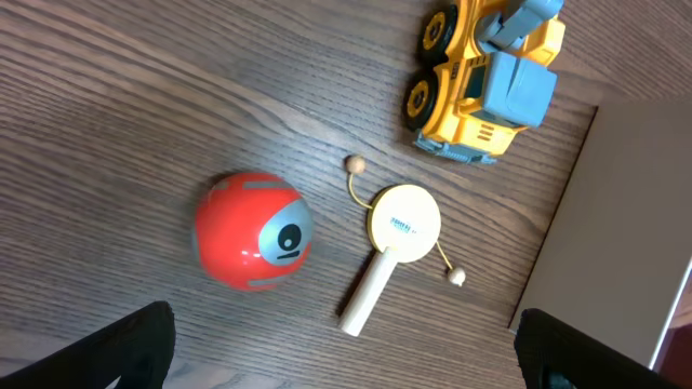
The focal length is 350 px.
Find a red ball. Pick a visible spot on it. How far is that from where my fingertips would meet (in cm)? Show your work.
Where the fingertips would meet: pixel (344, 319), depth ≈ 9.5 cm
Red ball: pixel (253, 222), depth ≈ 15.3 cm
Forward = object depth − fingertip depth = 15.3 − 9.5 = 5.8 cm
Right of the fingertips ≈ -4.0 cm
Down from the fingertips ≈ -2.2 cm
Straight-line distance = √(forward² + right² + down²) = √(5.8² + (-4.0)² + (-2.2)²) = 7.4 cm
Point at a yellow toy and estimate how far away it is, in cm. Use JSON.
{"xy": [479, 97], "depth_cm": 17.6}
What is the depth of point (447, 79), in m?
0.195
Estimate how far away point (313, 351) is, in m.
0.229
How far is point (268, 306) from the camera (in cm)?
21.7
